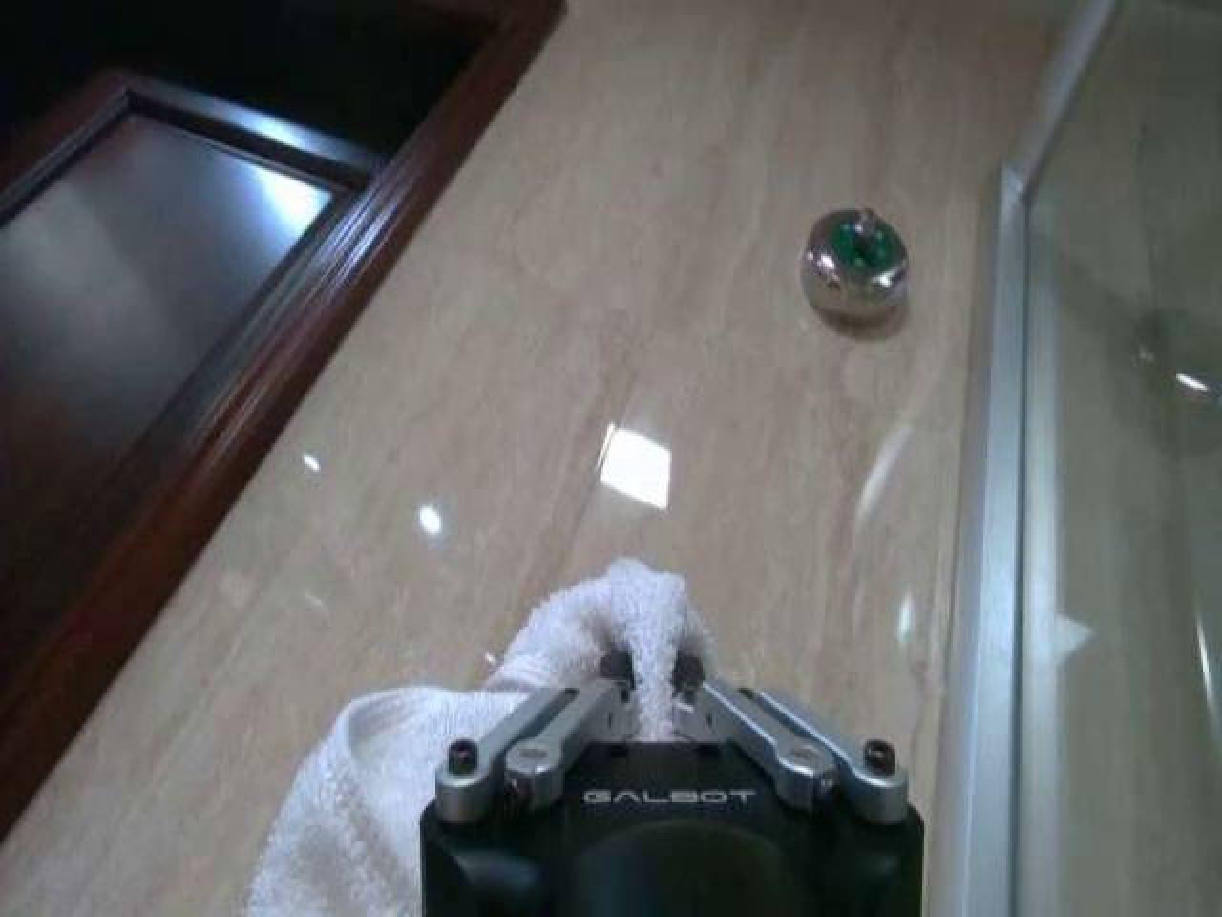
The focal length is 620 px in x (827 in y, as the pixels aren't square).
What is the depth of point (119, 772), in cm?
37.2
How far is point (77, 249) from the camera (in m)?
0.74
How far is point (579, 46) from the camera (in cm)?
74.3
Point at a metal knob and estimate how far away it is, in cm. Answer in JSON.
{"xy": [856, 262], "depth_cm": 53.4}
